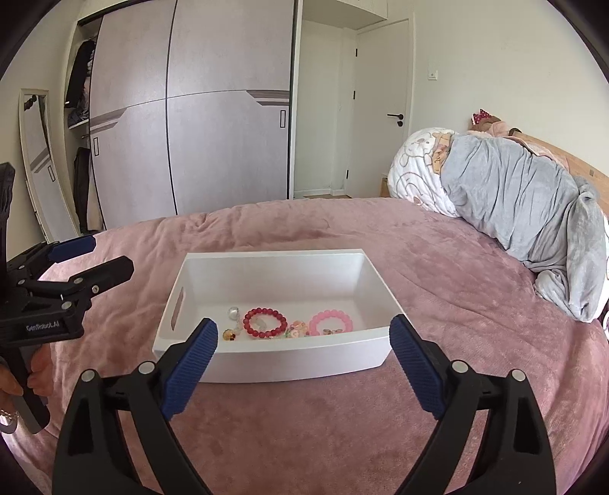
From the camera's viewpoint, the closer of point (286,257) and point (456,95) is point (286,257).
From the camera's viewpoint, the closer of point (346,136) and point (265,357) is point (265,357).
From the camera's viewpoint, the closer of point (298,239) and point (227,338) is point (227,338).
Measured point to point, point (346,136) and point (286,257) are 251 cm apart.
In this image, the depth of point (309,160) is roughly 245 cm.
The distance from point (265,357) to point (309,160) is 249 cm.
